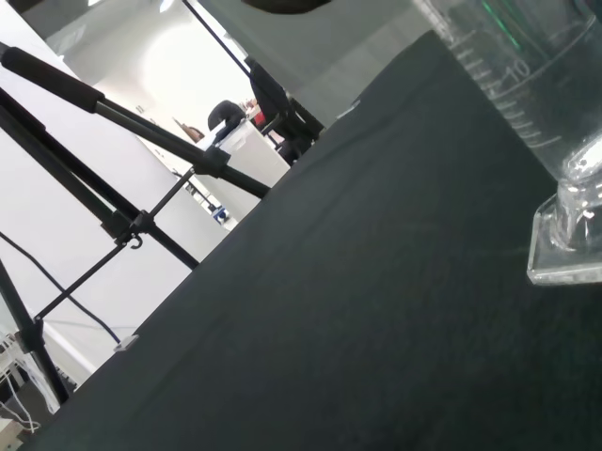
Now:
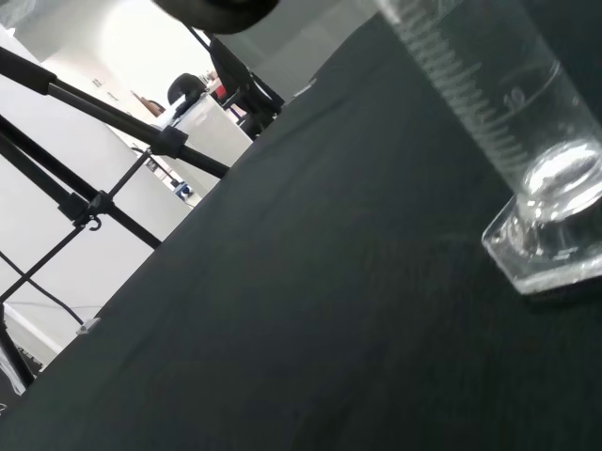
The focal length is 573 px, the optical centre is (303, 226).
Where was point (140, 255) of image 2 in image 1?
[178, 275]
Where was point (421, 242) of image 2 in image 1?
[492, 257]
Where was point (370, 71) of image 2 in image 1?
[418, 90]
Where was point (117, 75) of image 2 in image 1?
[159, 102]
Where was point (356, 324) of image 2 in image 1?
[421, 344]
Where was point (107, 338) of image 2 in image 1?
[146, 356]
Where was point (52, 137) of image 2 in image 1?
[96, 160]
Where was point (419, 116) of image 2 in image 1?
[478, 129]
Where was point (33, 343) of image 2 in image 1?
[69, 363]
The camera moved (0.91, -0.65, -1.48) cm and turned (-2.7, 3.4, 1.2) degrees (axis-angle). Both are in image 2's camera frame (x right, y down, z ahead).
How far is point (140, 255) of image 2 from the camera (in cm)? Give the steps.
Same point in image 1: (178, 275)
Lens distortion: small
Without the rotation = (178, 275) rotated by (2.7, -3.4, -1.2) degrees = (143, 251)
Shift in y = 251 - 255 = -4 px, too small to triangulate
Depth by eye: about 258.8 cm
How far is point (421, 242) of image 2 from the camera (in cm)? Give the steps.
Same point in image 1: (492, 257)
Lens distortion: small
Without the rotation = (492, 257) rotated by (2.7, -3.4, -1.2) degrees = (455, 226)
Shift in x = 455 - 421 = 34 px
Pixels from centre = 455 - 303 = 152 px
Depth = (focal length * move right - pixels from centre * move ahead) / shift = (573 * 0.91 - 152 * (-1.48)) / 34 = (521.43 - (-224.96)) / 34 = 746.39 / 34 = 22.0 cm
